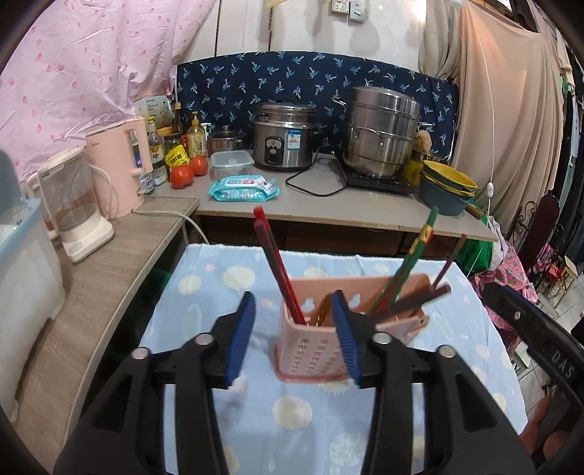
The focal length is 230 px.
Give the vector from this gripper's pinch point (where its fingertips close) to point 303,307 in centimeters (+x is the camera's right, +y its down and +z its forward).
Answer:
(1.3, 4.6, 11.6)

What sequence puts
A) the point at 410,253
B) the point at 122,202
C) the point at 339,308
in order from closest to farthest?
1. the point at 339,308
2. the point at 410,253
3. the point at 122,202

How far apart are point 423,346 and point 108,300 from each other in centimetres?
53.3

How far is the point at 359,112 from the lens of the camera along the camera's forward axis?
0.650 metres

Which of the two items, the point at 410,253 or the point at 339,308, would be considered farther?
the point at 410,253

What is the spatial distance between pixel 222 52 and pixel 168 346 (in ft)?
4.111

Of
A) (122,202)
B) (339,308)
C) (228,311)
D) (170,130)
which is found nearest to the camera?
(339,308)

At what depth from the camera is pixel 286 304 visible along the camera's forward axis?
19.6 cm

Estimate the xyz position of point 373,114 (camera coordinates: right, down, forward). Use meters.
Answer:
(0.264, -0.402, 0.623)

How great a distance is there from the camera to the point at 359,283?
0.241 meters

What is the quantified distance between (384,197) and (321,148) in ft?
1.635

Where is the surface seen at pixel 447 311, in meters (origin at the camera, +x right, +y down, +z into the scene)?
(0.319, 0.154, 0.362)

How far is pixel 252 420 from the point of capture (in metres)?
0.203

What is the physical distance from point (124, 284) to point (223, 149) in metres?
0.760

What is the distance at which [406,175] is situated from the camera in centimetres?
86.7

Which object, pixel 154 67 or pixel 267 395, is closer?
pixel 267 395

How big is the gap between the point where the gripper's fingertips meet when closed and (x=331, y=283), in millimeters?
112

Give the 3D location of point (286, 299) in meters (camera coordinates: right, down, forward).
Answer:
(-0.005, 0.055, 0.194)

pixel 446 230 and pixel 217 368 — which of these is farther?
pixel 446 230

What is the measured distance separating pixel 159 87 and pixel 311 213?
953 millimetres

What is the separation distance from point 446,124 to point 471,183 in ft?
1.268

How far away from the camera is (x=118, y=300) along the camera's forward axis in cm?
27.2

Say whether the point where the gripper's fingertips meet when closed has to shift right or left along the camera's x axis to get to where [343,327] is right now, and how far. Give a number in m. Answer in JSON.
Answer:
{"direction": "right", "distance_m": 0.022}

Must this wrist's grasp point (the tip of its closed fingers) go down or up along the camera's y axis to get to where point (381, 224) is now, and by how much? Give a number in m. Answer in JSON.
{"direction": "up", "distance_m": 0.068}

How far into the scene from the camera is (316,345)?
0.196 meters

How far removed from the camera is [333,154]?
108.8cm

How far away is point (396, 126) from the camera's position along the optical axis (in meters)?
0.623
